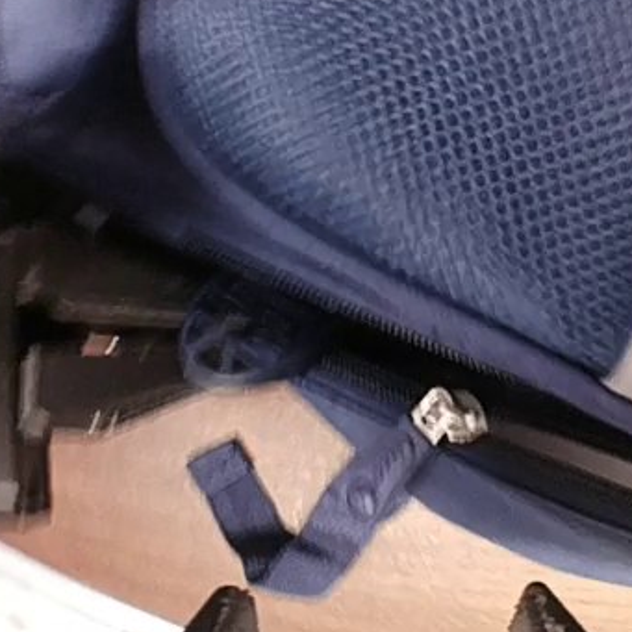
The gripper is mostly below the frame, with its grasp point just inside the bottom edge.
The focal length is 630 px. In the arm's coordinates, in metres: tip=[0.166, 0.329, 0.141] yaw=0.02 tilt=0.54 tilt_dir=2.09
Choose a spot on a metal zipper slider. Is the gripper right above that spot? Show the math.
Metal zipper slider: at (447, 417)
Going straight down, the gripper lands at: (442, 515)
Error right in the picture ≈ 0.003 m
Error up in the picture ≈ 0.026 m
Picture right, in the arm's axes = (cos(yaw), sin(yaw)) = (cos(0.02), sin(0.02)) = (1.000, 0.020)
Picture up, in the arm's axes = (-sin(yaw), cos(yaw)) = (-0.020, 1.000)
Move = error right * picture right + error up * picture up = 0.003 * (1.000, 0.020) + 0.026 * (-0.020, 1.000) = (0.002, 0.026) m
Target = tip + move = (0.166, 0.329) + (0.002, 0.026) = (0.168, 0.355) m
Length of the move = sqrt(0.002^2 + 0.026^2) = 0.026 m
Lined up (within 0.02 m)? 0.026 >= 0.02, so no
